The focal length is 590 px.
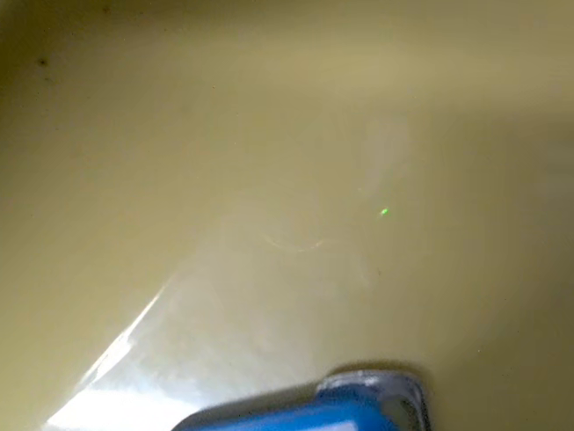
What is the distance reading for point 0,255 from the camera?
123 millimetres

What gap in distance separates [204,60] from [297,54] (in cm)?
1.6

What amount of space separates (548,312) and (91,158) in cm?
8.3

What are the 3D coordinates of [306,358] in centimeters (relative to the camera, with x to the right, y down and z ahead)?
(0.4, 2.3, 10.7)

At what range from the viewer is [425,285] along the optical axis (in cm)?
9.8

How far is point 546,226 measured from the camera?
9.0 cm

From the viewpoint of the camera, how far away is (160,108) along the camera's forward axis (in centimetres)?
10.8

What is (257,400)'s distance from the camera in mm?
110

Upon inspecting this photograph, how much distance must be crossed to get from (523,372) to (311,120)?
0.175 feet

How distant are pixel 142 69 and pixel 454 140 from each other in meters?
0.055

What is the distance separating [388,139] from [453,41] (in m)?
0.018

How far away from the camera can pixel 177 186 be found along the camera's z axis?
0.360ft

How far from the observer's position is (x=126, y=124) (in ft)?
0.364

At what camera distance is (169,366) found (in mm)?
115

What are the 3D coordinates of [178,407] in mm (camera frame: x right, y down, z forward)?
(-18, 32, 116)

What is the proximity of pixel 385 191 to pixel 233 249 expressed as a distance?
0.029 metres

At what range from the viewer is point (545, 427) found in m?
0.094

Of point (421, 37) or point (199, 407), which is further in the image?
point (199, 407)

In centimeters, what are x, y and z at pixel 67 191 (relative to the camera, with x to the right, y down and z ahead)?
(-3.8, -0.4, 11.7)
